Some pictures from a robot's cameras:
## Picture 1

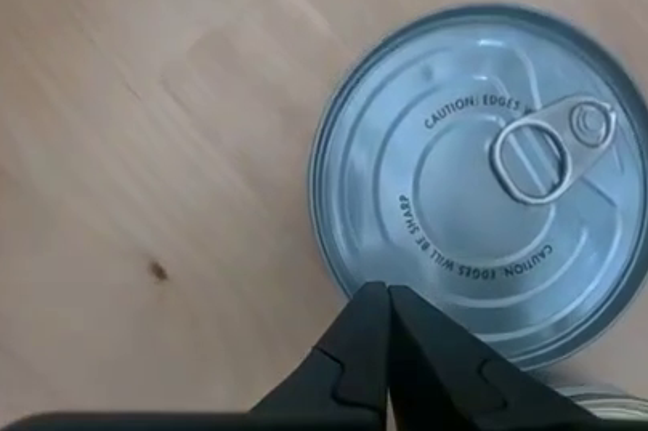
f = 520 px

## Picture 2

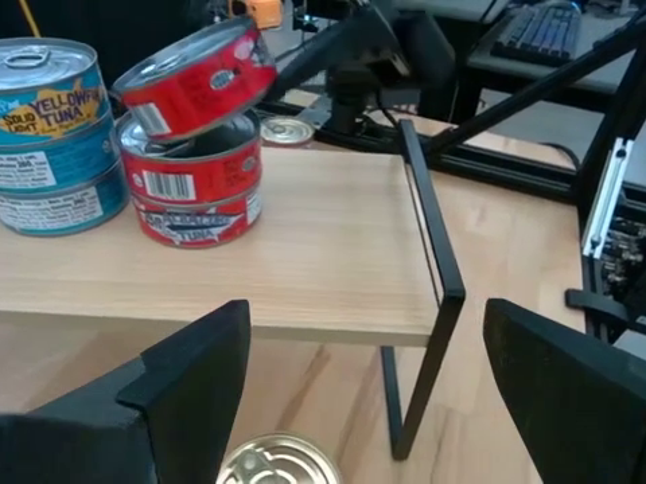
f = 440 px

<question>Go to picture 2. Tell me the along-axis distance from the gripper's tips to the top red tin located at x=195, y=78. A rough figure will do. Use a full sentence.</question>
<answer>Ignoring sideways offset, the top red tin located at x=195, y=78 is ahead of the fingertips along the gripper's axis by 12 centimeters.</answer>
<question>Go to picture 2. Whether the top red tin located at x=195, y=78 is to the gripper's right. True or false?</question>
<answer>False</answer>
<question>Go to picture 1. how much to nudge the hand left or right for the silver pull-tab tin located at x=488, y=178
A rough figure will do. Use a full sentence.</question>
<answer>For the fingers to line up with the silver pull-tab tin located at x=488, y=178, the hand should shift 3 centimeters to the right.</answer>
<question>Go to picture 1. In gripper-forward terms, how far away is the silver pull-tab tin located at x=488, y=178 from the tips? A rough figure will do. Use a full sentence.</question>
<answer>The forward offset of the silver pull-tab tin located at x=488, y=178 from the gripper's fingertips along the tool axis is 5 centimeters.</answer>
